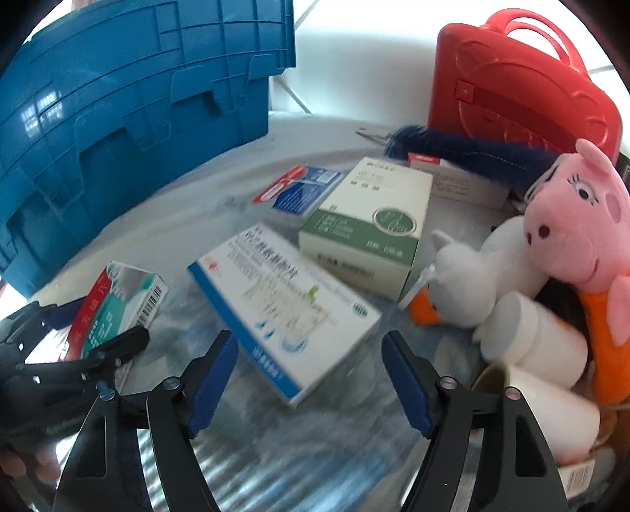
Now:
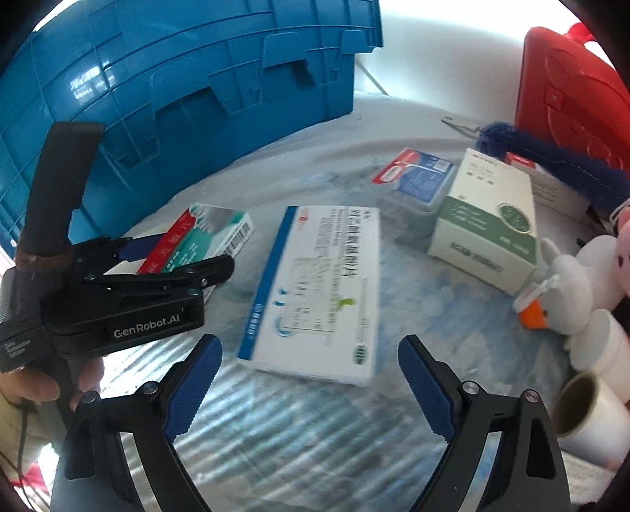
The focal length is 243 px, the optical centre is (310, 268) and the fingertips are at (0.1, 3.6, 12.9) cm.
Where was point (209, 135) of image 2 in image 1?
[129, 170]
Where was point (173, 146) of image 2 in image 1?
[98, 183]
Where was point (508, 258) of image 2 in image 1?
[377, 263]
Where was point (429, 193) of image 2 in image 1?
[304, 206]
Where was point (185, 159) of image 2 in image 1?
[110, 193]
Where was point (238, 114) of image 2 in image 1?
[150, 149]
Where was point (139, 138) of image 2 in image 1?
[68, 178]
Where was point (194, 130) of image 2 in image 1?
[115, 167]
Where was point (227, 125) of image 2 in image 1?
[143, 159]
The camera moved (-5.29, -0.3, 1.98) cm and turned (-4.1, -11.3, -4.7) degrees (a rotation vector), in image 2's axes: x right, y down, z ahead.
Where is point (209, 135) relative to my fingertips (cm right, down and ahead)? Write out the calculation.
Same point in image 1: (129, 170)
Lens distortion: too large to triangulate
Depth by eye ≈ 23.6 cm
Right of the camera ≈ -11.9 cm
Down from the camera ≈ -15.5 cm
From the fingertips = (right, down, depth) - fingertips = (-11.9, -15.5, 23.6) - (0.1, 3.6, 12.9) = (-12.0, -19.1, 10.7) cm
Between the fingers? no
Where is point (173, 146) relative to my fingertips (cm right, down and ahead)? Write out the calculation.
Same point in image 1: (98, 183)
Lens distortion: too large to triangulate
Depth by eye ≈ 21.2 cm
Right of the camera ≈ -15.1 cm
Down from the camera ≈ -13.4 cm
From the fingertips = (right, down, depth) - fingertips = (-15.1, -13.4, 21.2) - (0.1, 3.6, 12.9) = (-15.2, -17.0, 8.3) cm
Between the fingers? no
